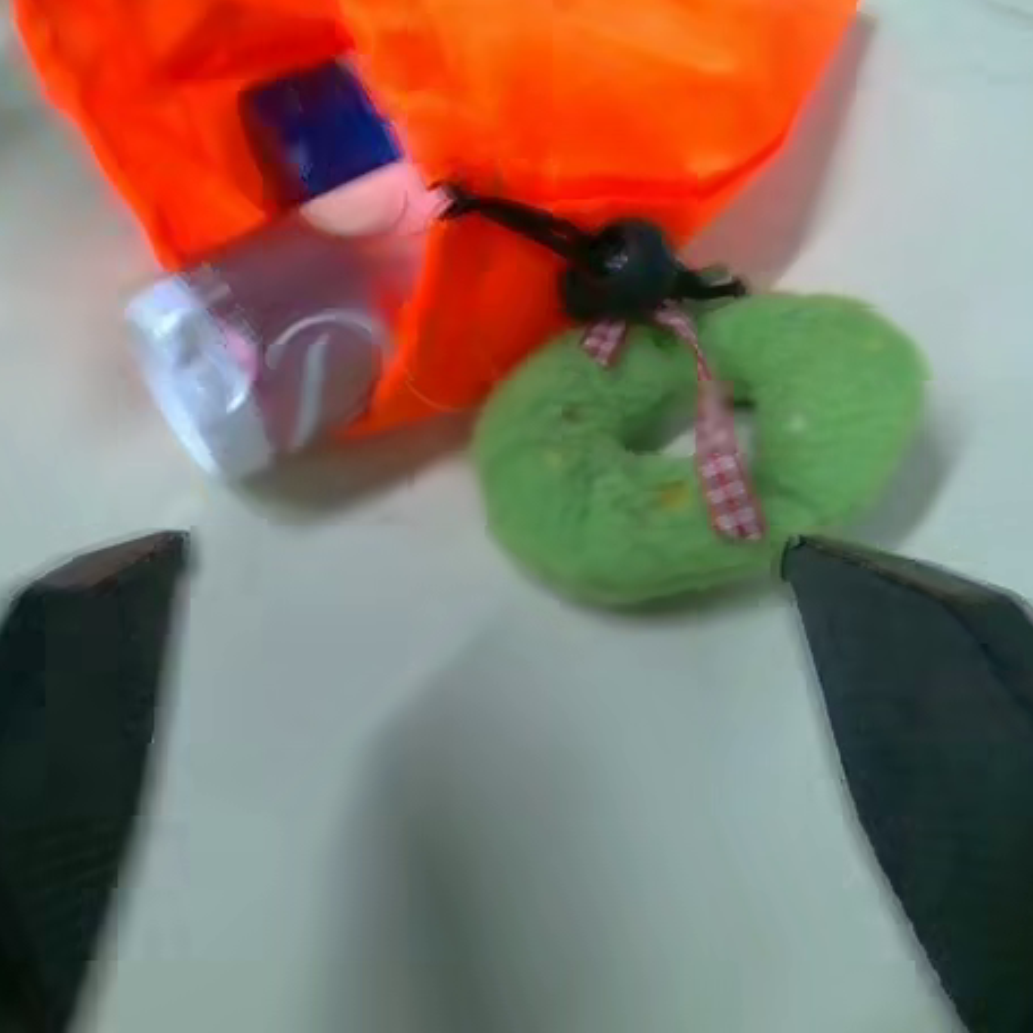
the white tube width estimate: 1.9 in.
